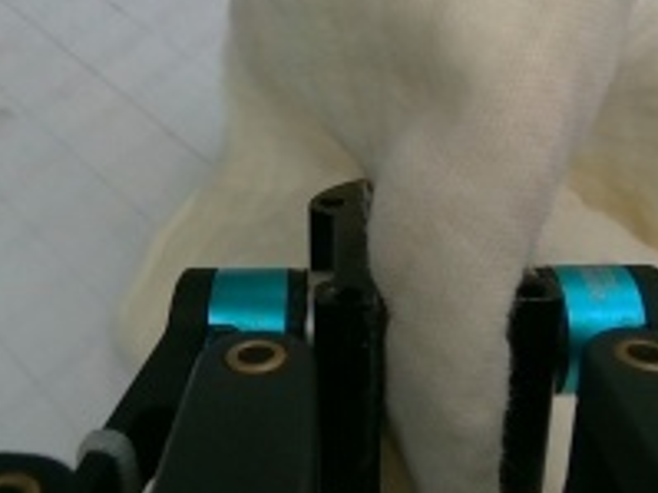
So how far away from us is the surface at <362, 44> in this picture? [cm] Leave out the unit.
9.4
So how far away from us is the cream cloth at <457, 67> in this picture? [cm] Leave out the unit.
8.2
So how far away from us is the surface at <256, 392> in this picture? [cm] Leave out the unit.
6.6
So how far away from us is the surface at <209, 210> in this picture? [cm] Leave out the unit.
18.1
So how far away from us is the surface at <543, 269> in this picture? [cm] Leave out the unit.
9.0
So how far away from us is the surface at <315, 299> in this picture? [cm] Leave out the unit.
8.5
